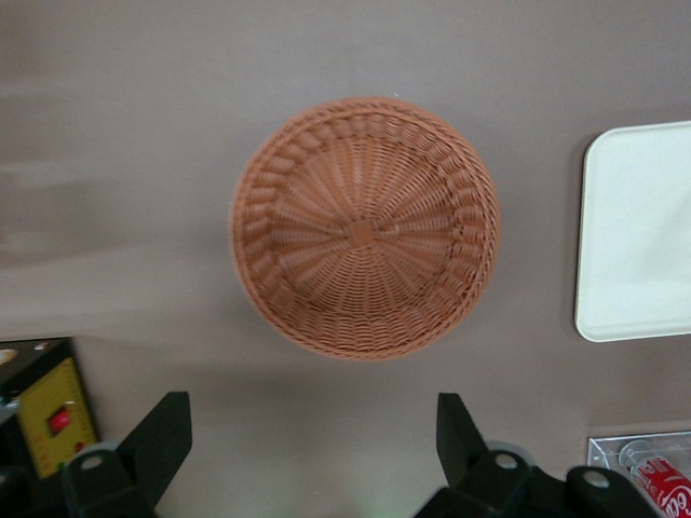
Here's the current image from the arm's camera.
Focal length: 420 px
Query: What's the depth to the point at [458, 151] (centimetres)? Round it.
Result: 42 centimetres
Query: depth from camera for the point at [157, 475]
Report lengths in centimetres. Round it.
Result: 12 centimetres
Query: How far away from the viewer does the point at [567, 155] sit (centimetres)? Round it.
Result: 48 centimetres
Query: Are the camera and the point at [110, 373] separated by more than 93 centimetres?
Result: Nope
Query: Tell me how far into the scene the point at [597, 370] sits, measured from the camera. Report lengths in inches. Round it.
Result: 22 inches
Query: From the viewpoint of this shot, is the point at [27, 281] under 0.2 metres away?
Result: Nope
